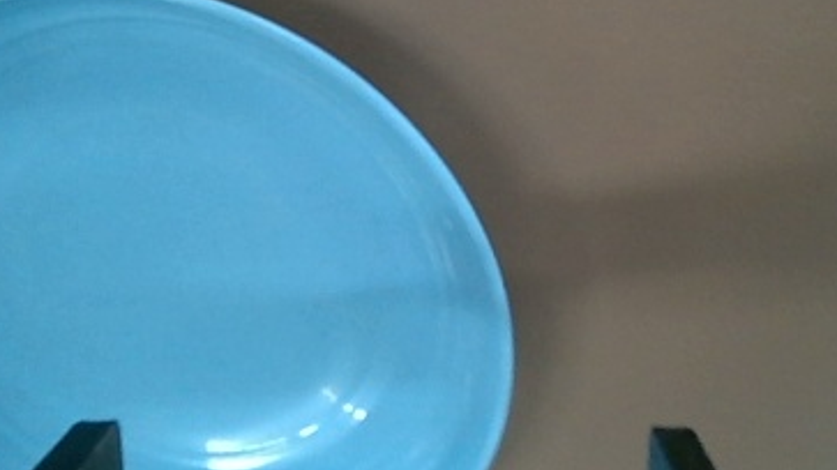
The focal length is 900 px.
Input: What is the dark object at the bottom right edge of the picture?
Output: A gripper finger
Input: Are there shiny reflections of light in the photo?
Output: Yes, there are.
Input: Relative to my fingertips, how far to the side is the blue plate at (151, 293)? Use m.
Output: left 0.076 meters
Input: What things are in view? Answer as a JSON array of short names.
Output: ["blue plate", "left gripper finger", "right gripper finger", "brownish-grey surface"]
